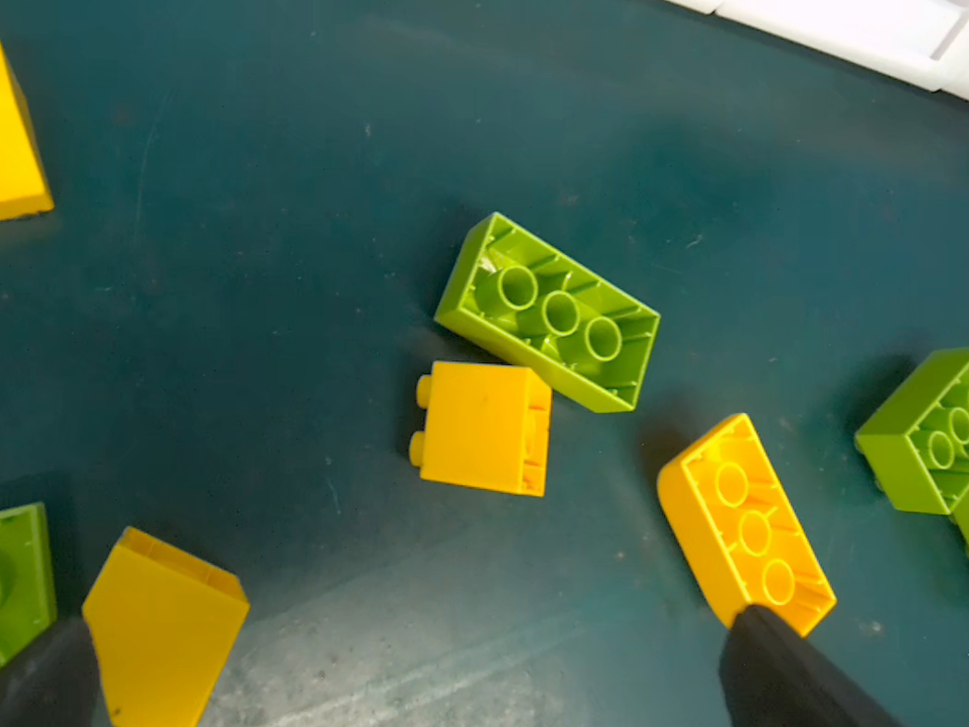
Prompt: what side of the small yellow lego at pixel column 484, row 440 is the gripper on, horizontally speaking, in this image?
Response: Left

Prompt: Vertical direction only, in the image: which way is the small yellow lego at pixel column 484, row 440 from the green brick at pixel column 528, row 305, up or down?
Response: Down

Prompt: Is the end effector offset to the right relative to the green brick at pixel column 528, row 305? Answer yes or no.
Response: No

